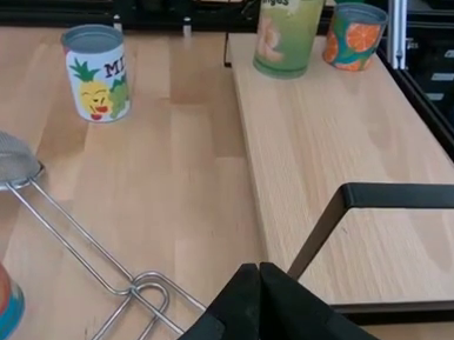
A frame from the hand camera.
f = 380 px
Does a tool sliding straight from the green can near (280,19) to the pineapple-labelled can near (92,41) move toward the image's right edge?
no

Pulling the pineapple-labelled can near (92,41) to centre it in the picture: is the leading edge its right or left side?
right

